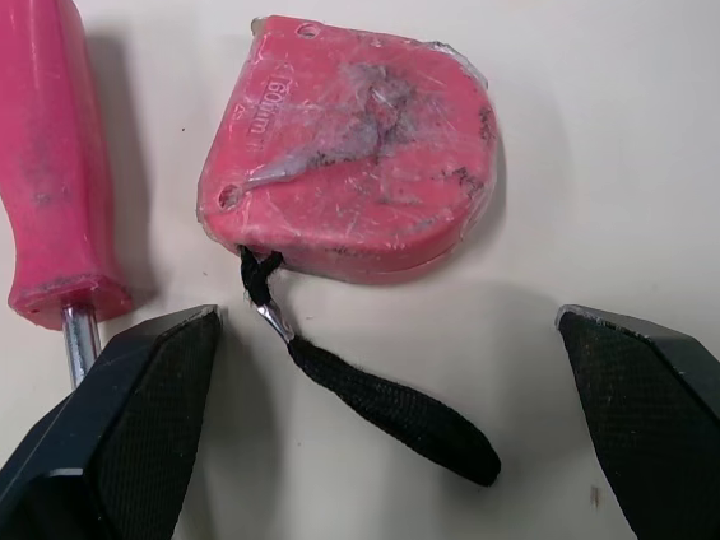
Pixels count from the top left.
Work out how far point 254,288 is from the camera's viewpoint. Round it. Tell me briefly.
I'd estimate 10 centimetres.
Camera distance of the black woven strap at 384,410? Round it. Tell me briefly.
Roughly 9 centimetres.
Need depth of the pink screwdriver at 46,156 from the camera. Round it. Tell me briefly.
It's 10 centimetres away.
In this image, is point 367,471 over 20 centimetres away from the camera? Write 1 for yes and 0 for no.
0
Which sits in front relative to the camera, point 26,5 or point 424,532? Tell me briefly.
Point 424,532.
